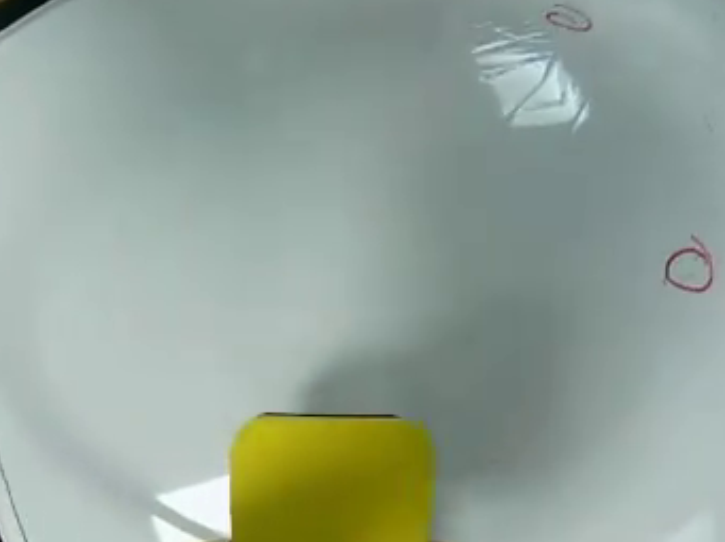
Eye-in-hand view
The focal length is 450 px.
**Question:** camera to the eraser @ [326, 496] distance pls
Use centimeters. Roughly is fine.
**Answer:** 9cm

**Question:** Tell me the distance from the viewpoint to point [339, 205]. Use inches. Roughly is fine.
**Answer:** 7in

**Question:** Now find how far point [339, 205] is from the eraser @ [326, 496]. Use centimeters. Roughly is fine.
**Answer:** 12cm

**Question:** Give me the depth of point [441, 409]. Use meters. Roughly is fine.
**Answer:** 0.16m

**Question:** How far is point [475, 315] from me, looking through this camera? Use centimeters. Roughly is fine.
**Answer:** 17cm

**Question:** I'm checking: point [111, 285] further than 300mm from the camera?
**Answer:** No

